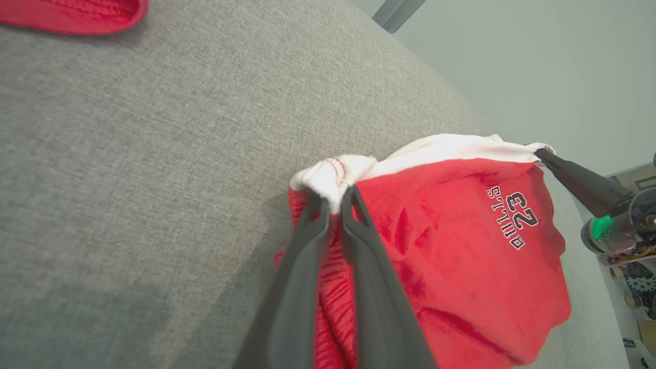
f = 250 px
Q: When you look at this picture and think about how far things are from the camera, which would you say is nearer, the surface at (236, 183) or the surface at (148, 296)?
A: surface at (148, 296)
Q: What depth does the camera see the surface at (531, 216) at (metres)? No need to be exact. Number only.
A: 0.24
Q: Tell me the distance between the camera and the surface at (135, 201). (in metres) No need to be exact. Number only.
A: 0.09
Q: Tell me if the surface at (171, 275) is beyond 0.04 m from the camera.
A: Yes.
